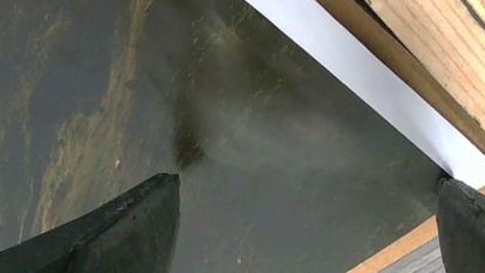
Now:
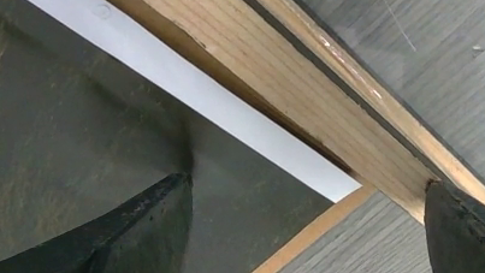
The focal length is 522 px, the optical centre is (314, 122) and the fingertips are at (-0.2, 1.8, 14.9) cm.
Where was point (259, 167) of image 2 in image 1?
[394, 146]
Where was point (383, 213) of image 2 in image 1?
out of view
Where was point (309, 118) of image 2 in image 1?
[470, 94]
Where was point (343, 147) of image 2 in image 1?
out of view
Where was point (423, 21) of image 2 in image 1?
out of view
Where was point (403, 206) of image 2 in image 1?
out of view
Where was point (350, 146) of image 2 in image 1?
out of view
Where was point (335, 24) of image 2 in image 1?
out of view
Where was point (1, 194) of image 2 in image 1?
[131, 149]
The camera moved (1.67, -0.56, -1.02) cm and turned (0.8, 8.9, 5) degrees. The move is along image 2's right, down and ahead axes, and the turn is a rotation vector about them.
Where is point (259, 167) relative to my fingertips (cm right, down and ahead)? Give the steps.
Match in image 1: (394, 146)
Lens distortion: small
Without the rotation = (394, 146) rotated by (-0.8, -8.9, -5) degrees = (315, 150)
Shift in x = 315 - 259 = 56 px
Pixels from centre = 315 - 314 = 1 px
Depth = (focal length * move right - pixels from centre * move ahead) / shift = (522 * 1.67 - 1 * (-1.02)) / 56 = (871.74 - (-1.02)) / 56 = 872.76 / 56 = 15.6 cm
Right of the camera = (x - centre x) * depth / focal length = (259 - 314) * 15.6 / 522 = -1.6 cm
Down from the camera = (y - centre y) * depth / focal length = (167 - 122) * 15.6 / 522 = 1.3 cm
From the fingertips = (right, down, depth) - fingertips = (-1.6, 1.3, 15.6) - (-0.2, 1.8, 14.9) = (-1.4, -0.5, 0.7) cm
Between the fingers? maybe
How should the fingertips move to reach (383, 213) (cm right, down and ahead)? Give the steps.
Match in image 1: out of view, so can't triangulate
Estimated depth: about 18.1 cm
Right of the camera = (x - centre x) * depth / focal length = (383 - 314) * 18.1 / 522 = 2.4 cm
Down from the camera = (y - centre y) * depth / focal length = (213 - 122) * 18.1 / 522 = 3.2 cm
From the fingertips = (right, down, depth) - fingertips = (2.4, 3.2, 18.1) - (-0.2, 1.8, 14.9) = (2.6, 1.4, 3.2) cm
Between the fingers? no
